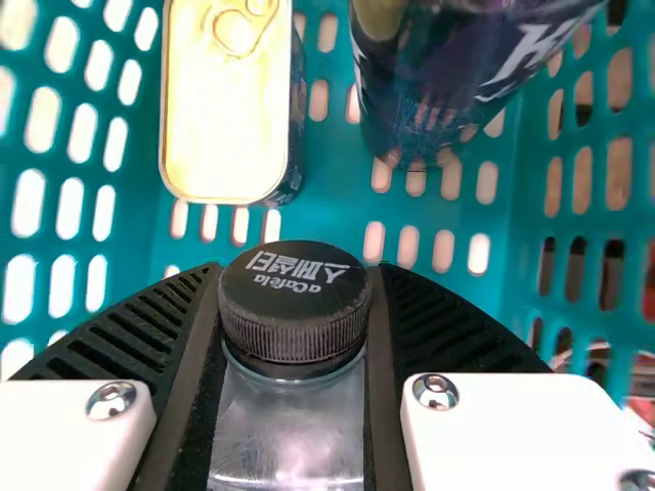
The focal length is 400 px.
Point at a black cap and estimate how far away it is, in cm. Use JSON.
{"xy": [294, 297], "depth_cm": 9.8}
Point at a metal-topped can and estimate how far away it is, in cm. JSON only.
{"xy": [230, 150], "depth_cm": 16.8}
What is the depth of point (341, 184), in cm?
21.2
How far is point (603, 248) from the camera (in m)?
0.133
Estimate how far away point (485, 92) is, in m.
0.096
